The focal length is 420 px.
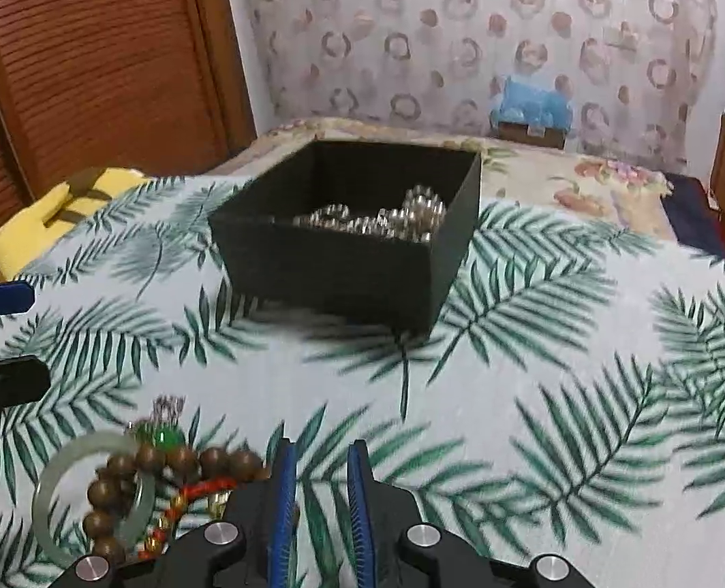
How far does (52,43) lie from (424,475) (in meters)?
1.122

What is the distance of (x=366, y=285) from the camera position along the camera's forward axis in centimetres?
20.6

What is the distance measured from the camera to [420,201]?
262mm

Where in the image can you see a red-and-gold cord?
(176,505)

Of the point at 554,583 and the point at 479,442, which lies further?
the point at 479,442

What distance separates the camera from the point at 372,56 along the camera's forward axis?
6.195 ft

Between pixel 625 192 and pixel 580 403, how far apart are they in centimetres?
110.6

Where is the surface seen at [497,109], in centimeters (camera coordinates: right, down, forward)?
(65.7, -89.6, 181.2)

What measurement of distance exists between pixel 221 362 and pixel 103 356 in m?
0.087

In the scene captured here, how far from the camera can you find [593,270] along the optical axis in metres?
0.247

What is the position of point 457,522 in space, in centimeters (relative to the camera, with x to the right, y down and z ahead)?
(3.7, 8.3, 13.6)

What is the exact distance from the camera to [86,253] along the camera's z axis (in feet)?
1.122

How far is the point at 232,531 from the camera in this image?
0.070m

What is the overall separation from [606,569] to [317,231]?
0.626 ft

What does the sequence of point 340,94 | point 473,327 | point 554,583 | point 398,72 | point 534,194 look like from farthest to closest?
1. point 340,94
2. point 398,72
3. point 534,194
4. point 473,327
5. point 554,583

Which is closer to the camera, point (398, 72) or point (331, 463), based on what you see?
point (331, 463)

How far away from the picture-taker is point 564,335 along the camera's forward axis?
205mm

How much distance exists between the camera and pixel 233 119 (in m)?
1.460
